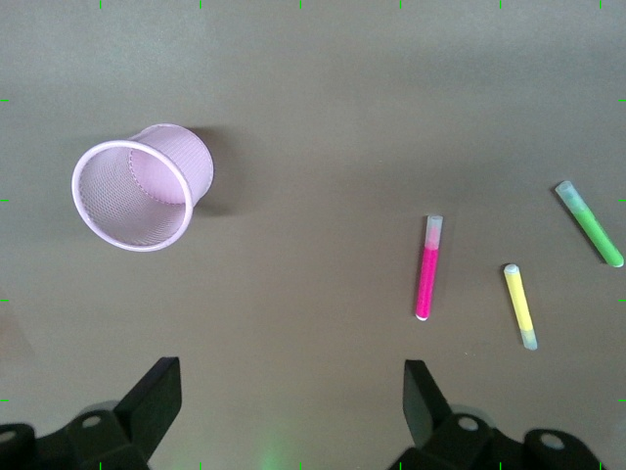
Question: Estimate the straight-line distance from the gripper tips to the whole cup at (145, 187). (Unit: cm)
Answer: 29.2 cm

